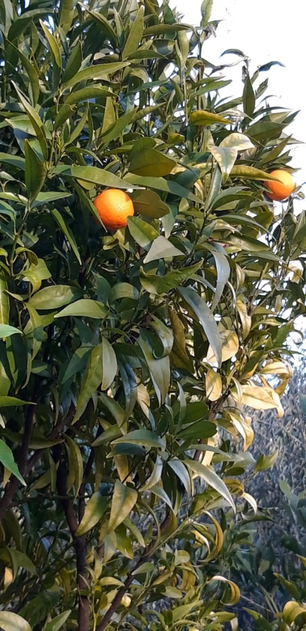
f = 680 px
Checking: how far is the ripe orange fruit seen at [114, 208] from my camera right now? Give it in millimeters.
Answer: Its depth is about 1009 mm.
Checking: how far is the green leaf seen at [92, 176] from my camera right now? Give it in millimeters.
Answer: Its depth is about 949 mm.
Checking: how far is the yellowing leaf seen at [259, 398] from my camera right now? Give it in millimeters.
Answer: Its depth is about 1294 mm.
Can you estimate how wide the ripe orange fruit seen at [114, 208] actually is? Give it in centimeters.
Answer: Somewhere near 6.0 cm.
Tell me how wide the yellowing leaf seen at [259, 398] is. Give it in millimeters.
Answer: 44 mm
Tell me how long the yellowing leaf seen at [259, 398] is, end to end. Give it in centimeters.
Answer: I make the yellowing leaf seen at [259, 398] about 9.6 cm.
